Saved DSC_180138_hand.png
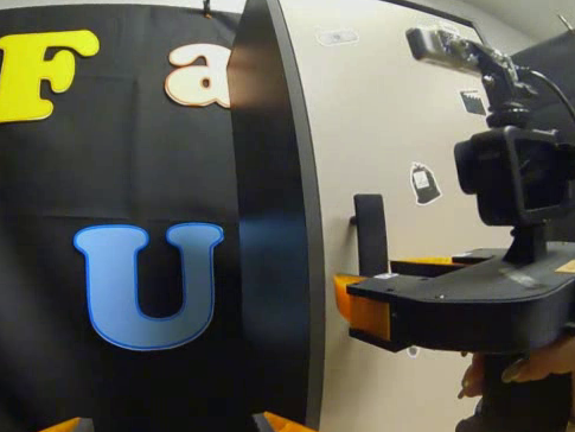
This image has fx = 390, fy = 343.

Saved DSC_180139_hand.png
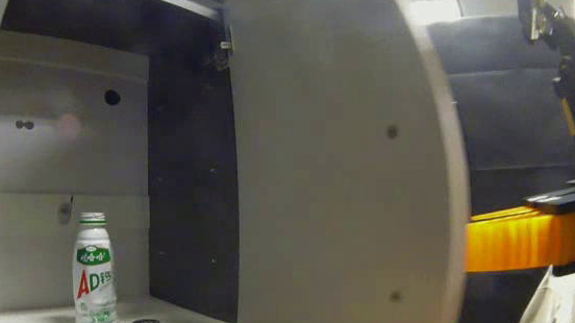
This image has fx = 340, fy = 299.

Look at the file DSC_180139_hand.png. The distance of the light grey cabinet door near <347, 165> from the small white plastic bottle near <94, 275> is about 36 centimeters.
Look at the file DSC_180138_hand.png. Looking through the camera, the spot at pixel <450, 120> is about 44 centimeters away.
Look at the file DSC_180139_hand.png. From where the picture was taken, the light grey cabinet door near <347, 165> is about 35 centimeters away.
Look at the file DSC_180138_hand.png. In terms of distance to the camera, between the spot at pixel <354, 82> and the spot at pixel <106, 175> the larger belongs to the spot at pixel <106, 175>.
